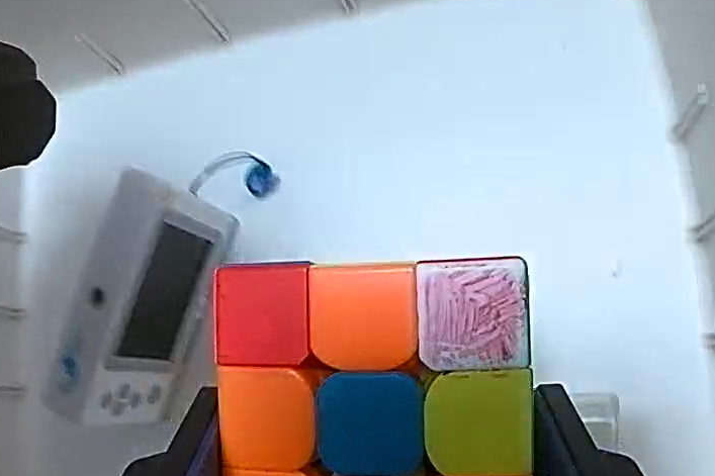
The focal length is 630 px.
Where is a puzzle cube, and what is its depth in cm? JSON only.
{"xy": [477, 415], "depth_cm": 9.6}
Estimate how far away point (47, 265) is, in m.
0.261
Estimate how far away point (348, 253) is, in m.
0.226
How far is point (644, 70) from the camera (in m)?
0.213
